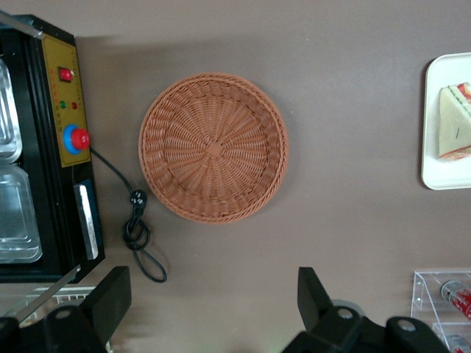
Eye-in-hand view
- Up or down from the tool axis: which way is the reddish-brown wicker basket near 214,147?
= up
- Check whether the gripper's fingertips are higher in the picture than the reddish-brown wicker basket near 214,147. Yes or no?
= no
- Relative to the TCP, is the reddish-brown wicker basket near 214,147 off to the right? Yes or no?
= no
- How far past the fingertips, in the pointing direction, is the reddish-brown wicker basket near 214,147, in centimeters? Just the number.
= 44.2
